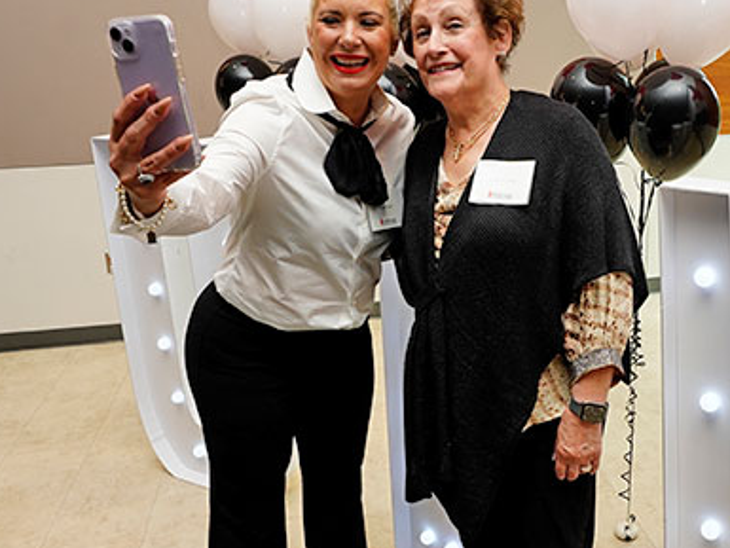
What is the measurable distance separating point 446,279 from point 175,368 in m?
1.79

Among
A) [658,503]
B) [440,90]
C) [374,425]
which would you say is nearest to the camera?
[440,90]

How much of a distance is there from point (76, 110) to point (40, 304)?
1.01 meters

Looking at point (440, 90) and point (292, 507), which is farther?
point (292, 507)

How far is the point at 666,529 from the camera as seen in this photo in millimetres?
1573

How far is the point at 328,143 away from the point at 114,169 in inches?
15.9

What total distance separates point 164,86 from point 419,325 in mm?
579

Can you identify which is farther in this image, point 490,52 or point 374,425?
point 374,425

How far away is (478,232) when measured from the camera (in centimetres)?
123

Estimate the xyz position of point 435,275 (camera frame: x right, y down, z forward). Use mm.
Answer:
(129, 3, 1308)

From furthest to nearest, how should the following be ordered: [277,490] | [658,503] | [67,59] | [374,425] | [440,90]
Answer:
[67,59], [374,425], [658,503], [277,490], [440,90]

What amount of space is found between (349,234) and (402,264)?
0.12 m

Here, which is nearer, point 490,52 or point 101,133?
point 490,52

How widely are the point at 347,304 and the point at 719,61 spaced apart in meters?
3.49

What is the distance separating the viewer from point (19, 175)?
404cm

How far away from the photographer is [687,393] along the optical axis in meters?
1.49

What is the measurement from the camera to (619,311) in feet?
4.00

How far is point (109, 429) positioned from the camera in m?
3.31

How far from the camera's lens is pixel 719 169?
4196 mm

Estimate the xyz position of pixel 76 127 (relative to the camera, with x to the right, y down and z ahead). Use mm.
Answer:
(-1378, -723, 3985)

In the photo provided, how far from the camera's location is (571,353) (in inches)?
49.6

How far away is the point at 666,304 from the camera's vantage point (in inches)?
57.6

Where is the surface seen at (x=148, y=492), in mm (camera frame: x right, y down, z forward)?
(-731, 763, 2817)
